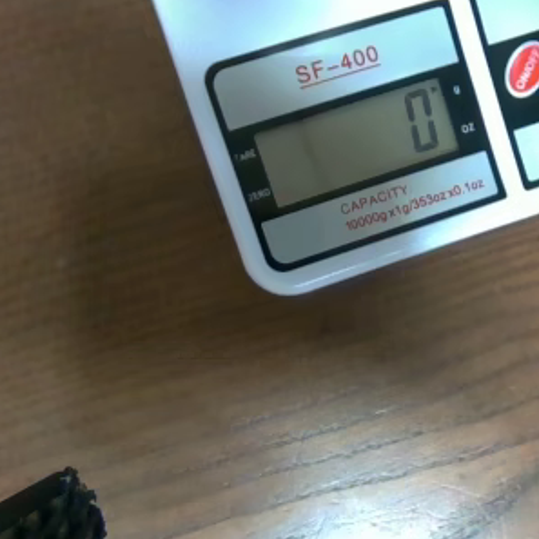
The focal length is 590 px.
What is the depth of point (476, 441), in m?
0.173
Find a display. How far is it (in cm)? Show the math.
Location: (385, 133)
Endpoints: (265, 172), (448, 112)
Apparent size = sqrt((448 - 265)^2 + (172 - 112)^2) = 193 px
Real size ≈ 5.1 cm
Distance from the camera = focal length * real size / apparent size = 590 * 5.1 / 193 = 15.6 cm
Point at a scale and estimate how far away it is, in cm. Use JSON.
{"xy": [416, 109], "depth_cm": 15.7}
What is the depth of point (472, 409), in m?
0.173
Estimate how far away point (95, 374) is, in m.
0.163
